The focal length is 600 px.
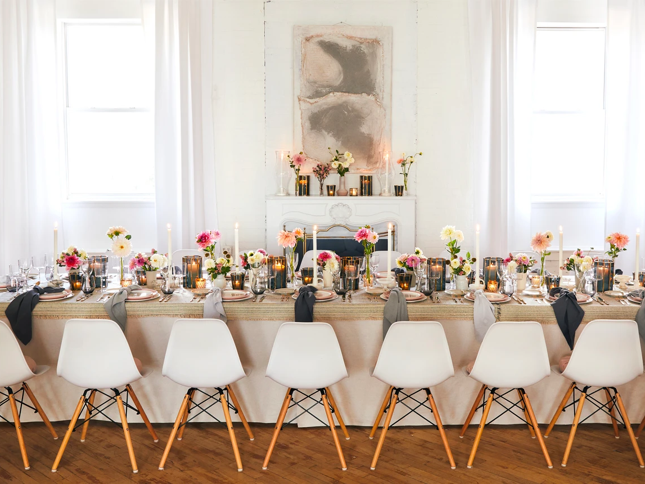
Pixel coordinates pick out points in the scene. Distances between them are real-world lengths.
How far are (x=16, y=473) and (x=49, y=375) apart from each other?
0.61 meters

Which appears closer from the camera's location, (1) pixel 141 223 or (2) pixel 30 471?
(2) pixel 30 471

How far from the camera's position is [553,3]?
6237 mm

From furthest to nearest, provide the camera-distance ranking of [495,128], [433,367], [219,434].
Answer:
[495,128] > [219,434] > [433,367]

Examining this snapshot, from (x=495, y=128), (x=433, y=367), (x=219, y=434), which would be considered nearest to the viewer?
(x=433, y=367)

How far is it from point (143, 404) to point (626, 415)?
278 cm

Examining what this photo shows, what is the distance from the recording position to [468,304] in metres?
3.46

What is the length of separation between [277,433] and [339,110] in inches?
157

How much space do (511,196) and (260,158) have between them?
2.66m

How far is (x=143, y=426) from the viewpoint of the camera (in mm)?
3713

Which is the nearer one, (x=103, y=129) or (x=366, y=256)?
(x=366, y=256)

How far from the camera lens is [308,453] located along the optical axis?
11.0ft

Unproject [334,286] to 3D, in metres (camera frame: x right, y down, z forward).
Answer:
(0.08, 0.28, 3.77)

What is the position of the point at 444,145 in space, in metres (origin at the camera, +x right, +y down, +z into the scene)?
(1.30, -1.02, 6.37)

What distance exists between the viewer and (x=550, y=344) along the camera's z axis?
345cm

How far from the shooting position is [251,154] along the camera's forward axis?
6.42 meters

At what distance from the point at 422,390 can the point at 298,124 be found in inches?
142

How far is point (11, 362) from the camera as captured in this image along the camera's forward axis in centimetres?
315

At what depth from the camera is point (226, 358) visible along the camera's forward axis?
3063mm

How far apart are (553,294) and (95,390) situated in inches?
107

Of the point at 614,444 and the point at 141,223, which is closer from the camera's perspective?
the point at 614,444

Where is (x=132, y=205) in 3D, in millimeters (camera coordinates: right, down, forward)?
(-2044, -397, 6570)

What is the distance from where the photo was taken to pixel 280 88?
20.8 ft
